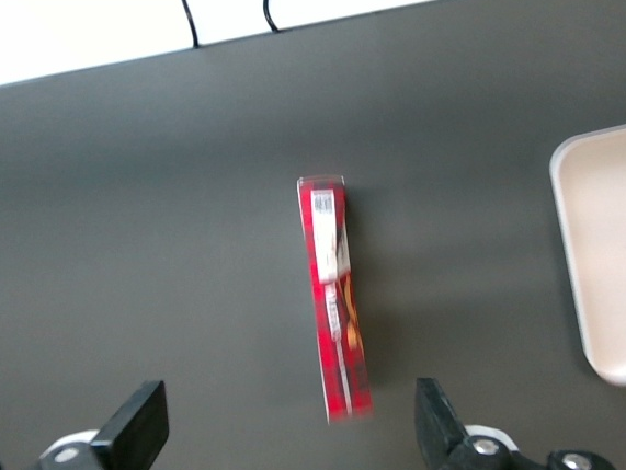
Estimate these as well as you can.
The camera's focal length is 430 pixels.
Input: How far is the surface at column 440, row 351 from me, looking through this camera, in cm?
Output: about 46.4 cm
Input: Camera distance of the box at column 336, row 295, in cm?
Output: about 36.8 cm
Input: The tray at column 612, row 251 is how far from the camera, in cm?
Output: about 45.2 cm
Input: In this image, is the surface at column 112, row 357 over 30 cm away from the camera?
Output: yes
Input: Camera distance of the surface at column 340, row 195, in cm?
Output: about 37.9 cm
